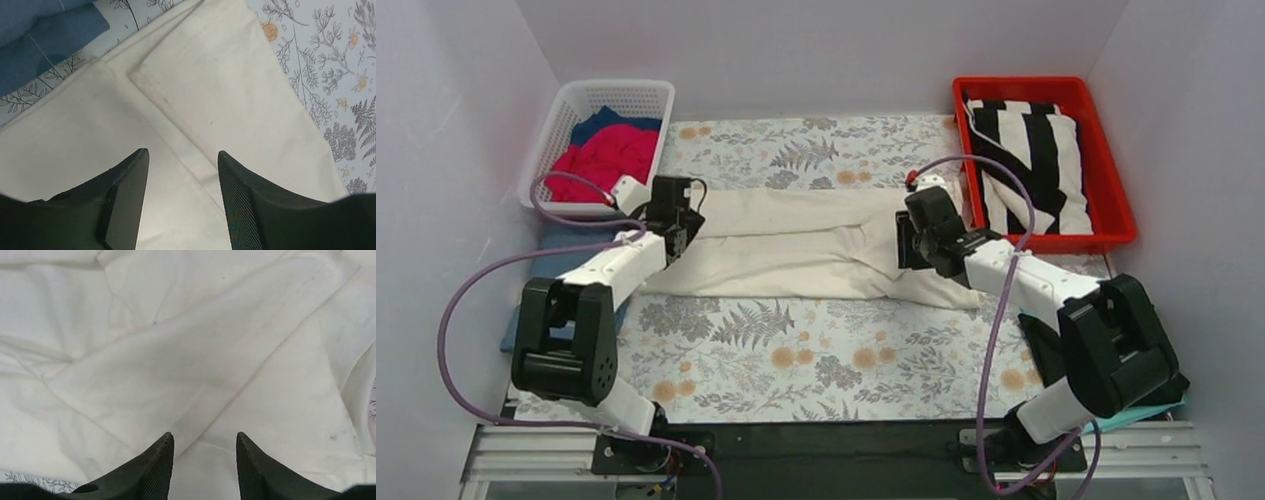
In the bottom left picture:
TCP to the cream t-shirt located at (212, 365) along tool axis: 6.8 centimeters.
